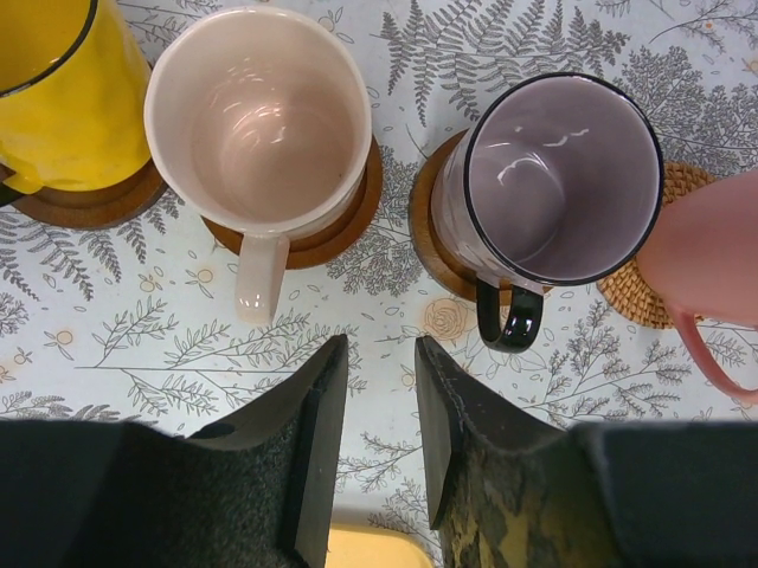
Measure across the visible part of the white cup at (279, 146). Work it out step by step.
True size ≈ 8.1 cm
Opposite edges: (185, 199), (367, 97)
Apparent size = √((367 - 185)² + (199 - 97)²) = 209 px
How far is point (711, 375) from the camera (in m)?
0.240
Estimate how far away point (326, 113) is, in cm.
24.8
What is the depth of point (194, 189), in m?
0.188
